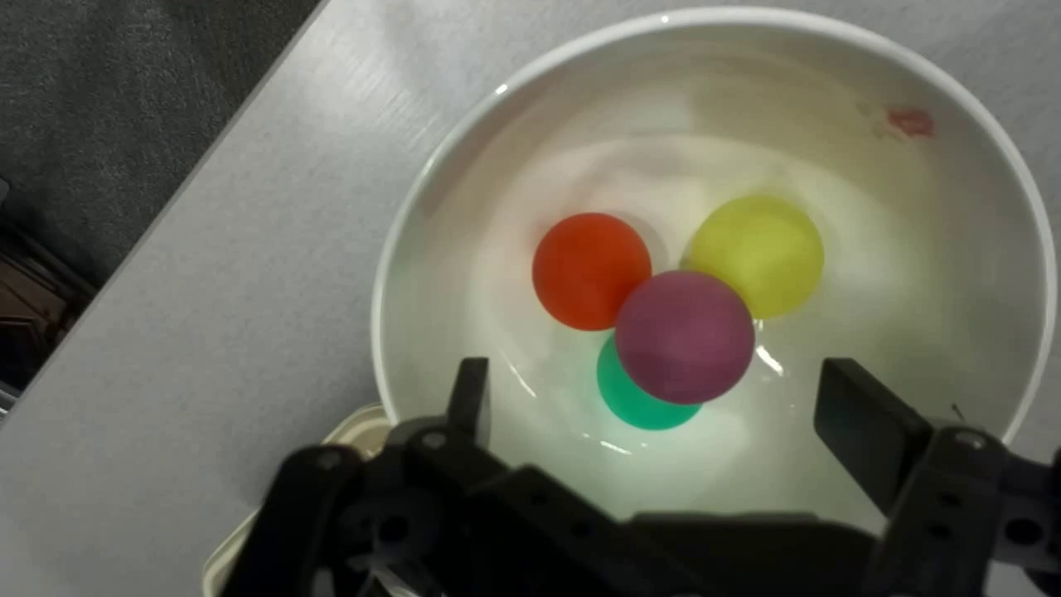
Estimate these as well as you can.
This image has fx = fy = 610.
* **the purple ball at column 685, row 336 z-depth:** 18 centimeters
* **true distance the purple ball at column 685, row 336 to the red-orange ball at column 591, row 271:** 4 centimeters
* **the white bowl at column 920, row 240 depth estimate:** 18 centimeters
* **the purple ball at column 685, row 336 width:** 4 centimeters
* **distance from camera to the yellow ball at column 761, row 255:** 19 centimeters
